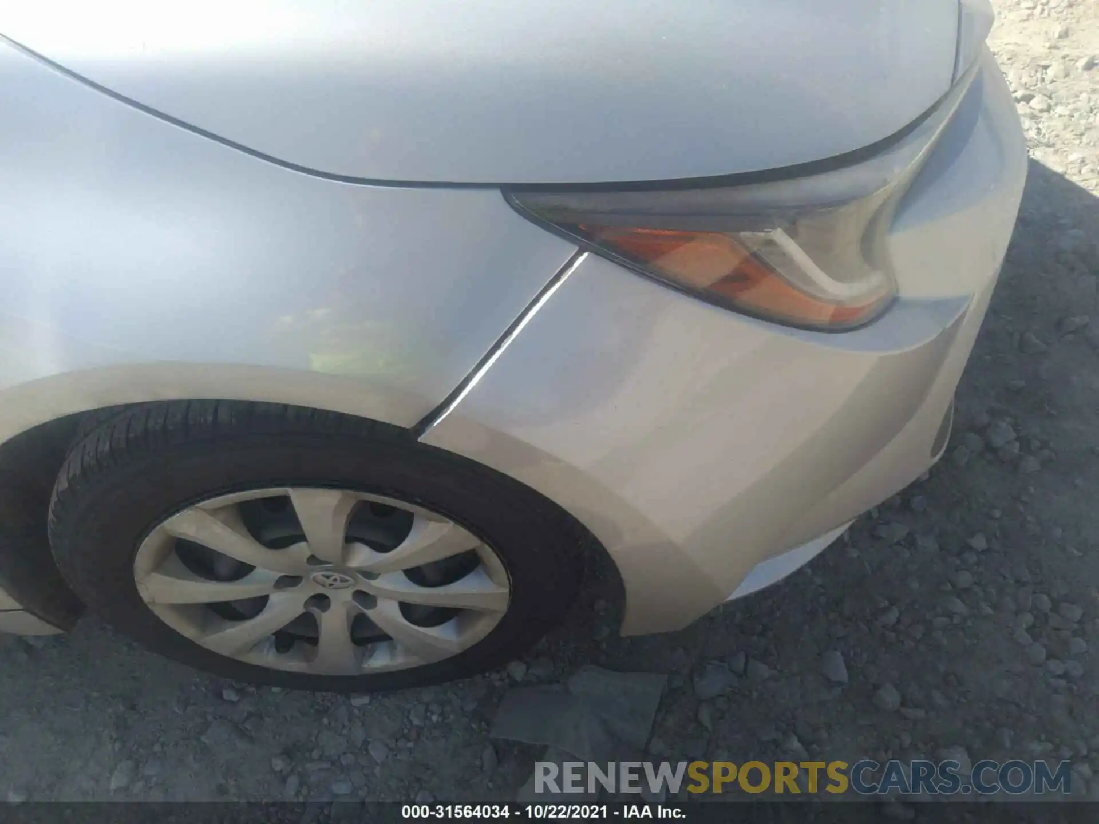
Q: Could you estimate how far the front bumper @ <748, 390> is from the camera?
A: 155.4 centimetres
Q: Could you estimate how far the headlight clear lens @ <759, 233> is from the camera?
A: 152.8 centimetres
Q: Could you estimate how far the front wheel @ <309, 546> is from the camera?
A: 176.5 centimetres
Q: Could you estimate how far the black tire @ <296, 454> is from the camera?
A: 160.7 centimetres
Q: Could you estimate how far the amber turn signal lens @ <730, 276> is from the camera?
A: 152.7 centimetres
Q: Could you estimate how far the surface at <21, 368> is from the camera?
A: 153.6 centimetres
